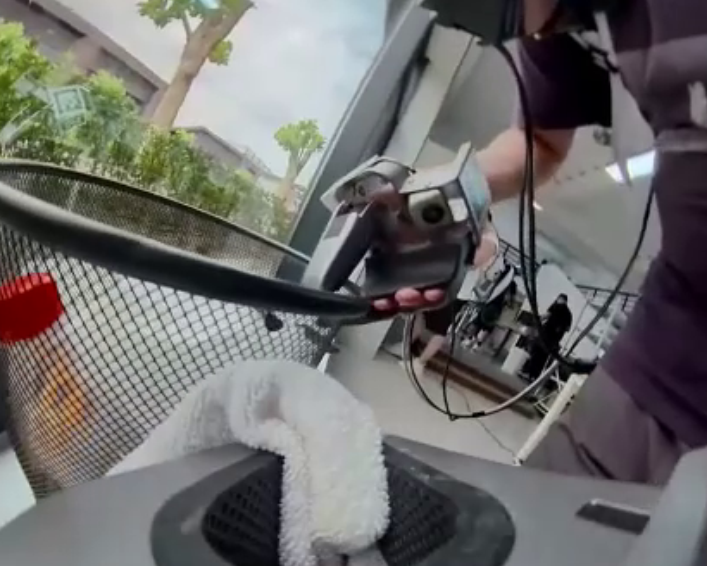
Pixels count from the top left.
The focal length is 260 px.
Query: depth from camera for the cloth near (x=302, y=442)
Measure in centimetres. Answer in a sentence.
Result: It's roughly 8.7 centimetres from the lens.
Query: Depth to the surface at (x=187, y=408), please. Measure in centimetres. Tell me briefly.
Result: Roughly 9.2 centimetres.
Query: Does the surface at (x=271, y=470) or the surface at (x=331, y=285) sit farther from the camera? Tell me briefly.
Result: The surface at (x=331, y=285), by depth.
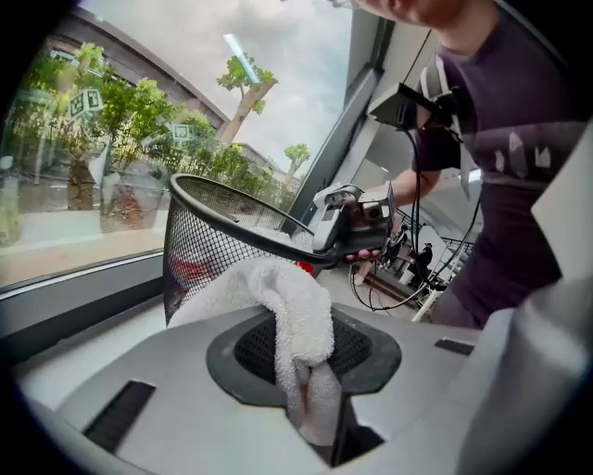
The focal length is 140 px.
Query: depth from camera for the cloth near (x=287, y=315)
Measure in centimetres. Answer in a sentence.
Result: It's roughly 9.0 centimetres from the lens.
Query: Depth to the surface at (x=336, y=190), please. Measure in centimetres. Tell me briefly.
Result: Roughly 24.6 centimetres.
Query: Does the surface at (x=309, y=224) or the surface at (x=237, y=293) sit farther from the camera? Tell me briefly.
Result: The surface at (x=309, y=224), by depth.
